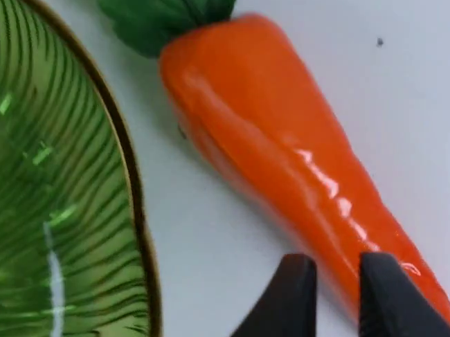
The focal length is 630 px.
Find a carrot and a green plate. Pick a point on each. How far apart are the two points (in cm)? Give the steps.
Carrot: at (259, 124), depth ≈ 17.9 cm
Green plate: at (10, 286), depth ≈ 19.0 cm
Difference in the image plane ≈ 9.0 cm
Depth difference = 19.0 − 17.9 = 1.1 cm
Total distance = √(difference in the image plane² + depth difference²) = √(9.0² + 1.1²) = 9.1 cm
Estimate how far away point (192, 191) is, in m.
0.208
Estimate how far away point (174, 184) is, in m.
0.207
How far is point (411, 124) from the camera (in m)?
0.217
